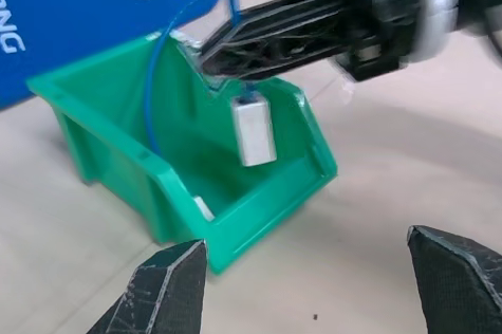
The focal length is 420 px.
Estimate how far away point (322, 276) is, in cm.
26.0
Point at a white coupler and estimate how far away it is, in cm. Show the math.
Location: (252, 131)
Endpoints: (234, 129), (272, 123)
Size in pixels = √((272 - 234)² + (129 - 123)²) = 38 px
Real size ≈ 2.1 cm
Depth = focal length · real size / size in pixels = 420 · 2.1 / 38 = 23.2 cm
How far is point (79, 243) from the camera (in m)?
0.281
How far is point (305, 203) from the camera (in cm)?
30.4
